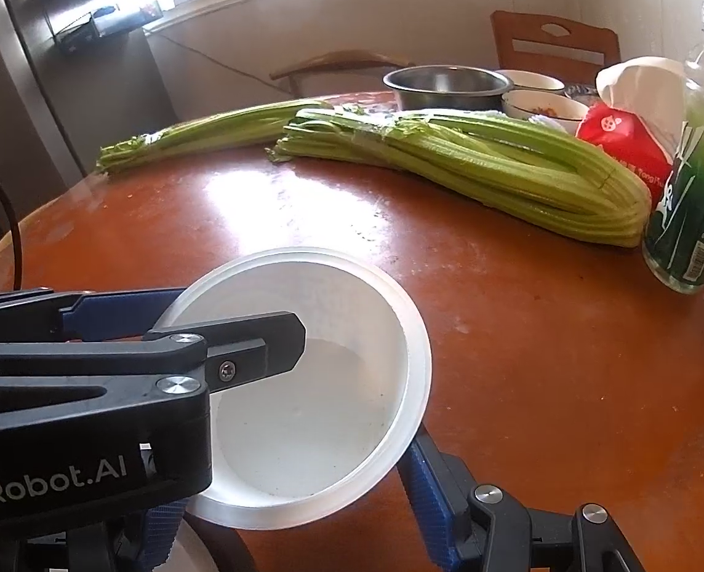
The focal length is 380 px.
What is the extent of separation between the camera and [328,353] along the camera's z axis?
0.162 m

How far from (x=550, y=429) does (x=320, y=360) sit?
5.05 inches

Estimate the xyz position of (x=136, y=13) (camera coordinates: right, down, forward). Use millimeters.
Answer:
(-587, -831, 768)

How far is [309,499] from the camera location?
0.088m

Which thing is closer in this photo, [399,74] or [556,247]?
[556,247]

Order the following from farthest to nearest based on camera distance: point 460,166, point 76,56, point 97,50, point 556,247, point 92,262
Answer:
point 97,50 > point 76,56 > point 92,262 > point 460,166 > point 556,247

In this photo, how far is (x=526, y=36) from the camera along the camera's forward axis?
833mm

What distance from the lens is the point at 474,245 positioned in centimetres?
28.3

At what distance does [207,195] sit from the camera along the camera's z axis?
1.325 ft

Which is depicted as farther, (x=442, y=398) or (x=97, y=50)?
(x=97, y=50)

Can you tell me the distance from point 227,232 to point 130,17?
974 mm

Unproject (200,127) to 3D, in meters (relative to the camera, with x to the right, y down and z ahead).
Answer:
(-0.210, -0.236, 0.485)

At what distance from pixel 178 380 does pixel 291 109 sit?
1.544 ft

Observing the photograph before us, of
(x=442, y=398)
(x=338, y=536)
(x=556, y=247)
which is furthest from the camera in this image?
(x=556, y=247)

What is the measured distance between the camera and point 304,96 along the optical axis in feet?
4.049

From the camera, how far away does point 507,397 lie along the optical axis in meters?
0.191

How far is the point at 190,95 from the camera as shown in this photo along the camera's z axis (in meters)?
1.220

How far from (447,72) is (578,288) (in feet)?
1.231

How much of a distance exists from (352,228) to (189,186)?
246 millimetres

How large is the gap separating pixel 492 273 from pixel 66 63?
114.5cm

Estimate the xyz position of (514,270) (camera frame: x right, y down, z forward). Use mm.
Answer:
(119, -13, 258)

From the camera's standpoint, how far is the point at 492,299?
0.242 metres
